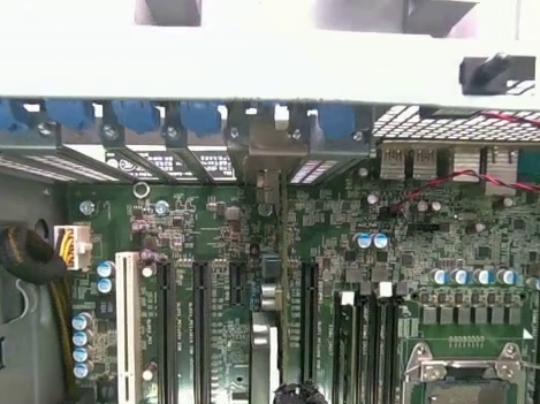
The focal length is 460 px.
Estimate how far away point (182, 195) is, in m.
0.257
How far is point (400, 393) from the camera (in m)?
0.270
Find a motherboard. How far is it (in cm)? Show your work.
Location: (217, 296)
Opposite edges: (74, 327), (538, 318)
Size in pixels = sqrt((538 - 74)^2 + (327 - 318)^2) = 464 px
Physical size ≈ 27.2 cm
Distance = focal length * physical size / size in pixels = 460 * 27.2 / 464 = 27.0 cm
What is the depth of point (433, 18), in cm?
25.3
